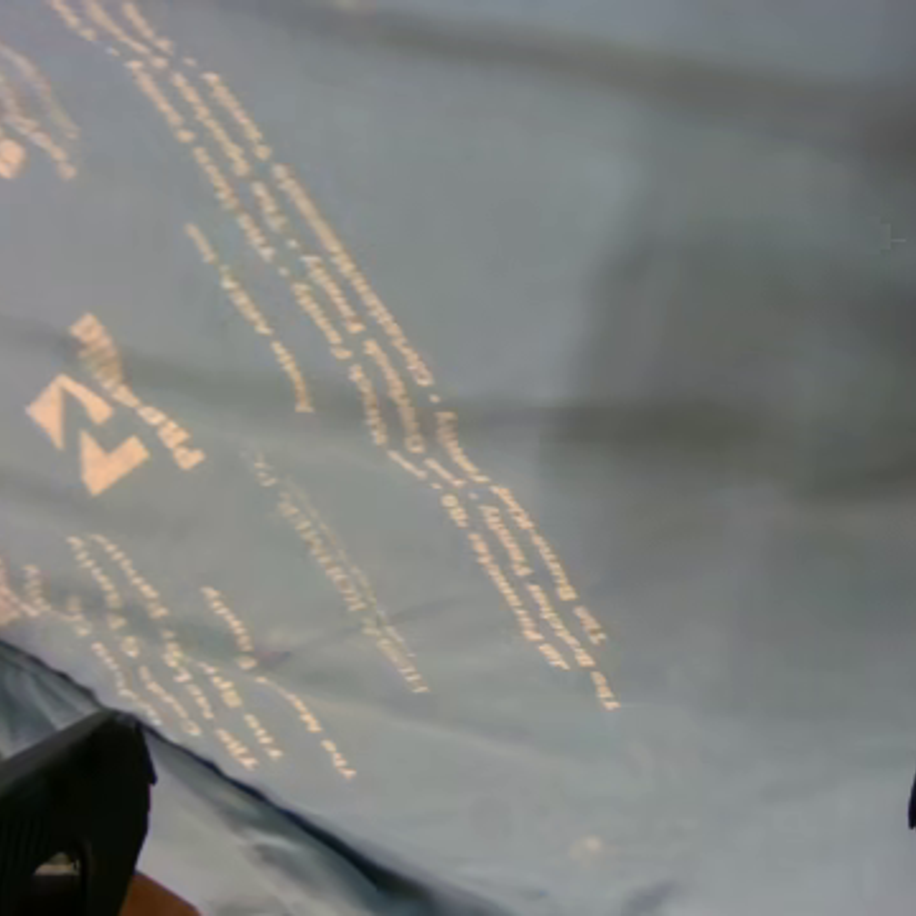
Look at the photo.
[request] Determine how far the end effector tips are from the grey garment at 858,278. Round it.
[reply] 4 inches
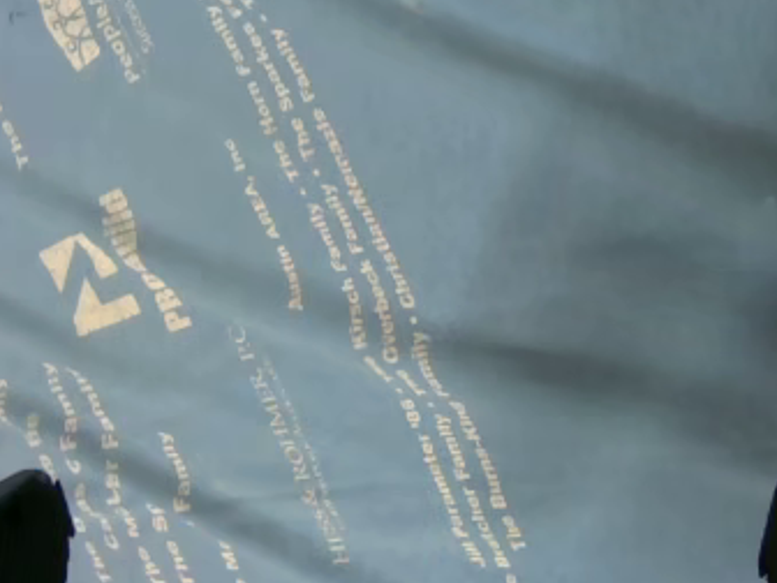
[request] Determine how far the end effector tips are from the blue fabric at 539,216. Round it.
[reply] 4 inches
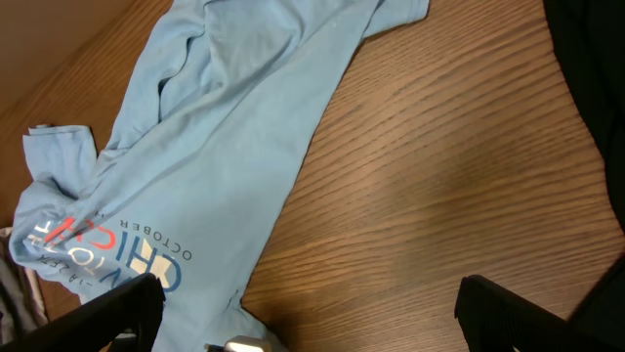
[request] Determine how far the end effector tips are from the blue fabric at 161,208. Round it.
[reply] 16 inches
